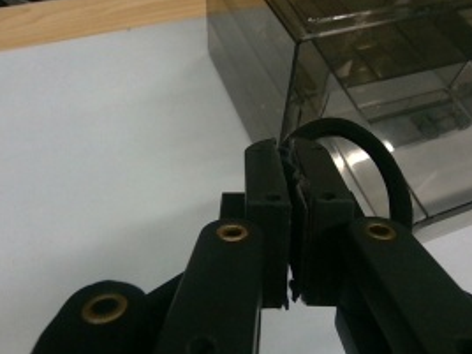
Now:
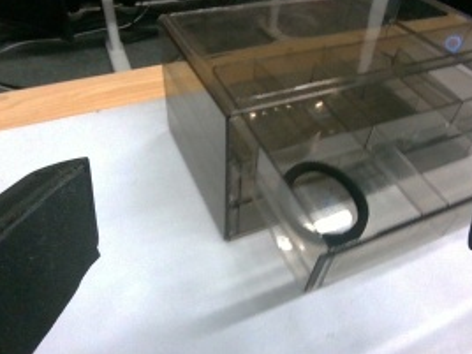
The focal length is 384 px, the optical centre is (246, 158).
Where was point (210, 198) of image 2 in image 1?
[257, 133]
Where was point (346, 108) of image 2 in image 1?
[425, 37]
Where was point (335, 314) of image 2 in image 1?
hidden
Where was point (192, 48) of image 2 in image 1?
out of view
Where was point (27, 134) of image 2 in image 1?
[53, 53]
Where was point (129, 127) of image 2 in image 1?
[164, 49]
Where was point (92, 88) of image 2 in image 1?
[120, 3]
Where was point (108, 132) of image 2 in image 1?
[141, 54]
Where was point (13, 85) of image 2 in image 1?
out of view
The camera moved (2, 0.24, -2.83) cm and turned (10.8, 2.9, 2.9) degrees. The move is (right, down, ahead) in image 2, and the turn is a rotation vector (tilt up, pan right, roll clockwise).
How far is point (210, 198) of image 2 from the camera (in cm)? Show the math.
In image 1: (257, 133)
Lens distortion: small
With the camera's turn undone = (257, 133) rotated by (-10.8, -2.9, -2.9) degrees = (238, 206)
Parallax in x = 238 − 210 = 28 px
Pixels from centre = 238 − 246 = -8 px
Depth = (focal length × move right − pixels from centre × move ahead) / parallax = (384 × 2 − (-8) × (-2.83)) / 28 = (768 − 22.64) / 28 = 745.36 / 28 = 26.6 cm
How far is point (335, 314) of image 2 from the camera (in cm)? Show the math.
In image 1: hidden, so can't triangulate
Depth by eye ≈ 22.5 cm
